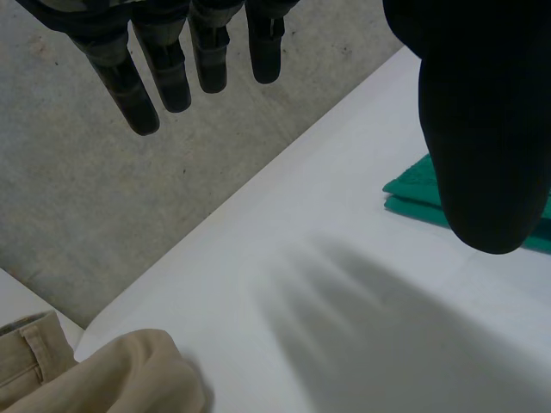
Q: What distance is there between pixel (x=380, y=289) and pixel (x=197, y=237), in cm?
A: 45.1 cm
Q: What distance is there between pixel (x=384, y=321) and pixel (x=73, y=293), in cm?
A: 65.2 cm
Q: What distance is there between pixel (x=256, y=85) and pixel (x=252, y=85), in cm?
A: 0.9 cm
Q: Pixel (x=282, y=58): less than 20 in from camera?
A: No
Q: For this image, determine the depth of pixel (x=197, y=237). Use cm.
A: 62.3 cm
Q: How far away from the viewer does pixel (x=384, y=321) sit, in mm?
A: 202 mm
